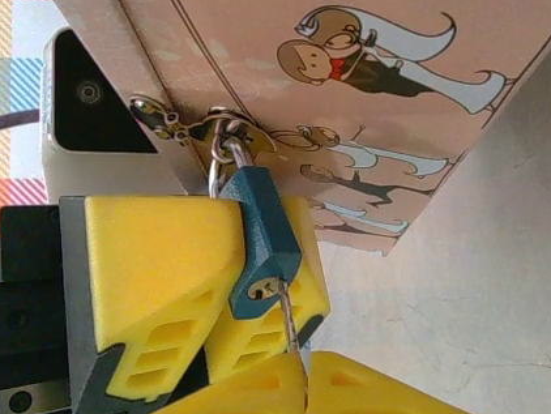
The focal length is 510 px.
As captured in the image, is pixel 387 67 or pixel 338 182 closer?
pixel 387 67

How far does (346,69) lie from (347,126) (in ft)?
0.068

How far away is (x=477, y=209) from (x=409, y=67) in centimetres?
18.0

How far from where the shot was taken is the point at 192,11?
0.272ft

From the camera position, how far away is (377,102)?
0.098 meters

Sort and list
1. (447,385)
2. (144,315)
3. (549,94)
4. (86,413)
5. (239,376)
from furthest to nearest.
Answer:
(447,385) → (549,94) → (86,413) → (144,315) → (239,376)

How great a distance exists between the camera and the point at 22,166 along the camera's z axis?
0.743 m

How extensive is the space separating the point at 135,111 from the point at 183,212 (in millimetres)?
29

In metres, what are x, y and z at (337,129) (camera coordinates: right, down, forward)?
(0.014, -0.017, 0.112)

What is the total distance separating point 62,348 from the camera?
0.156 metres

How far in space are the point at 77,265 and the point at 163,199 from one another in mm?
31

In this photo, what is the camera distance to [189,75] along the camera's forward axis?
0.337 feet

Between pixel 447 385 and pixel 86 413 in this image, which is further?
pixel 447 385

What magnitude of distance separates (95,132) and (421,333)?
0.234m

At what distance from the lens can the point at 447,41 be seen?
77 mm

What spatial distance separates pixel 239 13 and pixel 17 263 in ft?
0.363

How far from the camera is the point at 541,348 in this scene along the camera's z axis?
0.647ft

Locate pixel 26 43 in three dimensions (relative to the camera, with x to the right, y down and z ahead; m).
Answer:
(-0.359, -0.236, 0.742)

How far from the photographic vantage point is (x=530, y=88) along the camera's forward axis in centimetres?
20.1

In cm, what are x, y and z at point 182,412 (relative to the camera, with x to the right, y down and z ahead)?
(-1.3, 2.8, 7.2)

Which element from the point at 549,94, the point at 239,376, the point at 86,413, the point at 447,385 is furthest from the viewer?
the point at 447,385

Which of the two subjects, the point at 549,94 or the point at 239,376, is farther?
the point at 549,94

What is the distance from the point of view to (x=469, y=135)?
10.2 cm
